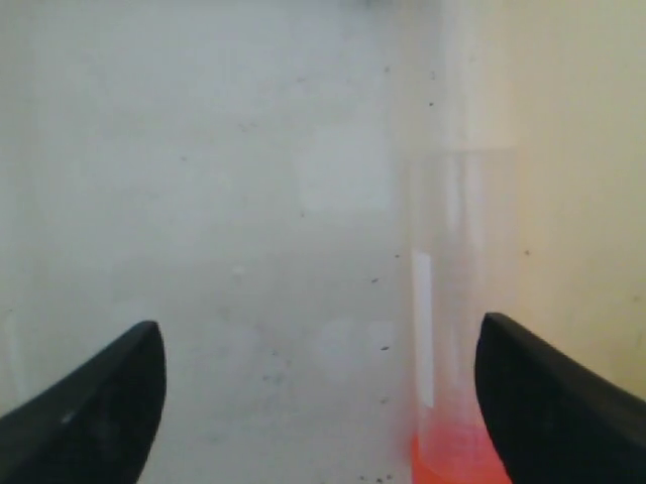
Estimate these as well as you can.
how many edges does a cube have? a cube has 12 edges.
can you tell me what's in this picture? it's a blurry close-up of a clear tube with a red-orange end on a pale, speckled surface, with two dark gripper fingers at the bottom.
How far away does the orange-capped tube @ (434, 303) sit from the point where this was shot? 6.1 inches.
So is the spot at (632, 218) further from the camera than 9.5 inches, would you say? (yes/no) No.
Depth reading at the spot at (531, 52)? 5.8 inches.
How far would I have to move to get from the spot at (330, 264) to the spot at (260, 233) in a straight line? 0.9 inches.
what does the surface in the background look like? it's a pale, greyish-white surface with small dark specks, turning more beige on the right.
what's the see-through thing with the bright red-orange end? it looks like a clear plastic tube with a red-orange cap.
